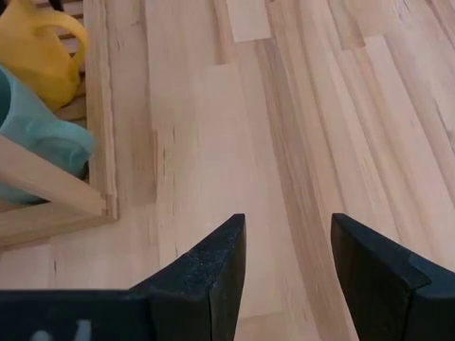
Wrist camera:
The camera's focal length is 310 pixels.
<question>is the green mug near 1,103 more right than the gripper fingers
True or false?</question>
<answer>false</answer>
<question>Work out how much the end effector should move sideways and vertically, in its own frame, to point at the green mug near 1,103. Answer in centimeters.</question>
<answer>left 21.4 cm; up 2.3 cm</answer>
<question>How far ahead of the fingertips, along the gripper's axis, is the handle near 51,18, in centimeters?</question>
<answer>around 16.1 cm</answer>
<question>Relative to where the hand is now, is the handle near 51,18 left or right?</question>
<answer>left</answer>
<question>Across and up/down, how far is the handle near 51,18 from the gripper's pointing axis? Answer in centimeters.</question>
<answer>left 17.1 cm; up 8.4 cm</answer>
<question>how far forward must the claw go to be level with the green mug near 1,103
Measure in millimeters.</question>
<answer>around 144 mm</answer>
